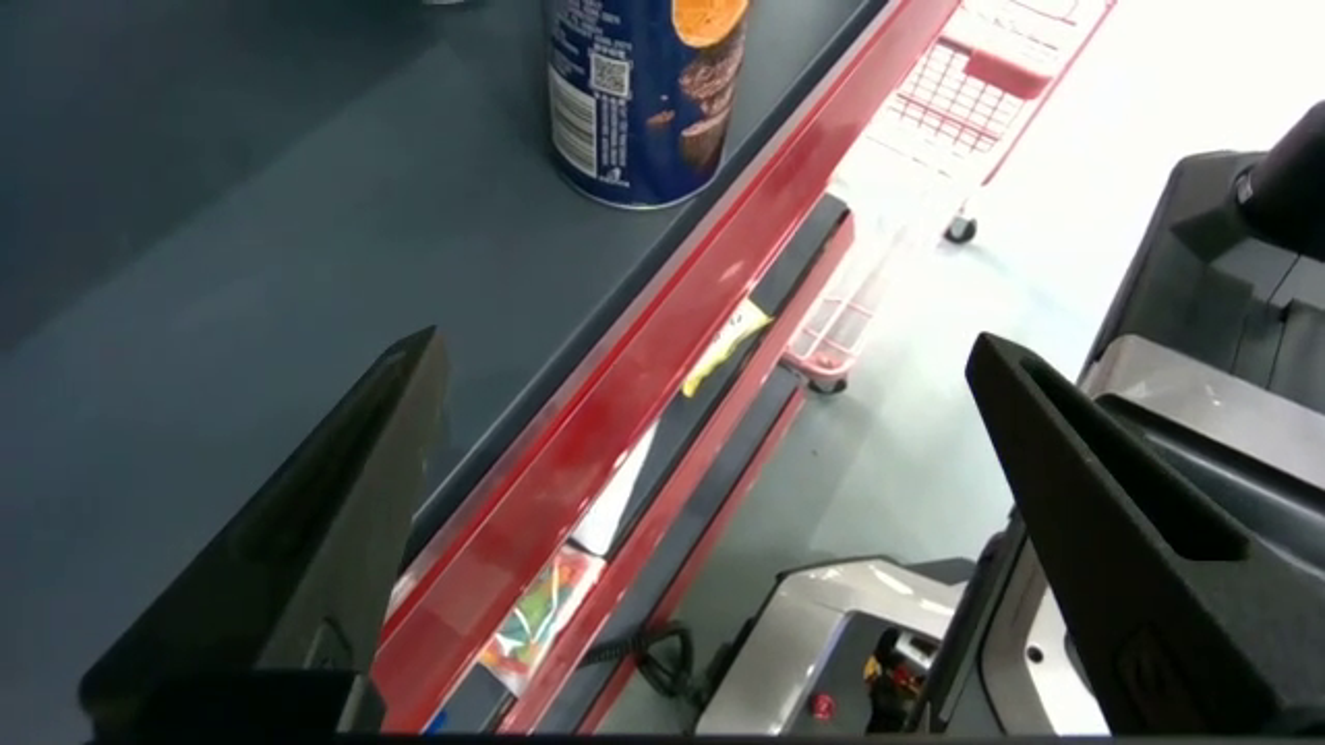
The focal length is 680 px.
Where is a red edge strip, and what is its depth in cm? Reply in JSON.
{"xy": [481, 561], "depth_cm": 19.9}
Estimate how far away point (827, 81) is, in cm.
28.4
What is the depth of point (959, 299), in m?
1.411
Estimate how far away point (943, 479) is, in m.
1.251
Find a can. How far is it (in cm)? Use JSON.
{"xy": [646, 54], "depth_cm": 20.3}
